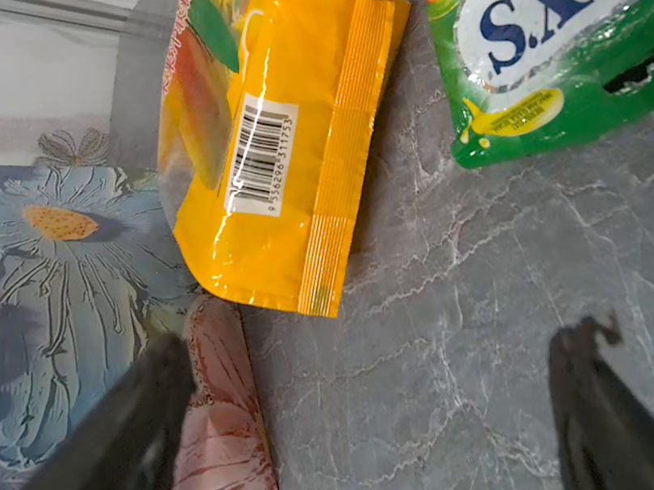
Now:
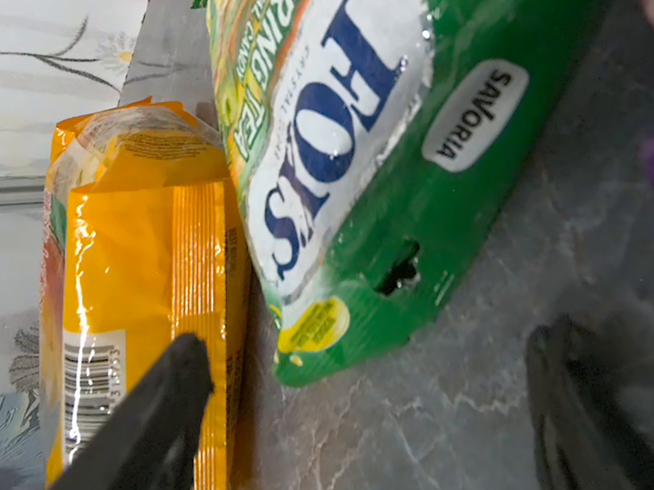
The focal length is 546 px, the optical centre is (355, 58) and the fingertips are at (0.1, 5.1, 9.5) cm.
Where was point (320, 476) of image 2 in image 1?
[457, 245]
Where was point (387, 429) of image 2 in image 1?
[555, 205]
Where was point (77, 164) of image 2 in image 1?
out of view
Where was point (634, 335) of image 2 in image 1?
out of view
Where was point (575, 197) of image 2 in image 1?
out of view
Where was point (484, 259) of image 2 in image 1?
out of view
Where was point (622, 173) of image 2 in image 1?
out of view
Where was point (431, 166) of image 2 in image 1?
out of view
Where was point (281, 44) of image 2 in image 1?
out of view
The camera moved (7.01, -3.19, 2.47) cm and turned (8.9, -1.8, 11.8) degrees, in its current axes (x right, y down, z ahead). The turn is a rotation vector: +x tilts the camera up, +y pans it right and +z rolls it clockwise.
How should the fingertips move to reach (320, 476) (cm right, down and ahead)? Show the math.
In image 1: (457, 245)
Lens distortion: small
Corrected for the turn = (457, 245) rotated by (-8.9, 1.8, -11.8) degrees = (530, 318)
Parallax in x = 530 - 320 = 210 px
Pixels from centre = 530 - 355 = 175 px
Depth = (focal length × move right - pixels from centre × move ahead) / parallax = (546 × 7.01 - 175 × 2.47) / 210 = (3827.46 - 432.25) / 210 = 3395.21 / 210 = 16.2 cm
Right of the camera ≈ -1.0 cm
Down from the camera ≈ 11.6 cm
Offset = (right, down, depth) - fingertips = (-1.0, 11.6, 16.2) - (0.1, 5.1, 9.5) = (-1.1, 6.5, 6.7) cm
Between the fingers? no
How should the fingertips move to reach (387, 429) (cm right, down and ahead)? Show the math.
In image 1: (555, 205)
Lens distortion: small
Corrected for the turn = (555, 205) rotated by (-8.9, 1.8, -11.8) degrees = (622, 253)
Parallax in x = 622 - 387 = 235 px
Pixels from centre = 622 - 355 = 267 px
Depth = (focal length × move right - pixels from centre × move ahead) / parallax = (546 × 7.01 - 267 × 2.47) / 235 = (3827.46 - 659.49) / 235 = 3167.97 / 235 = 13.5 cm
Right of the camera ≈ 0.8 cm
Down from the camera ≈ 8.6 cm
Offset = (right, down, depth) - fingertips = (0.8, 8.6, 13.5) - (0.1, 5.1, 9.5) = (0.7, 3.5, 4.0) cm
Between the fingers? no
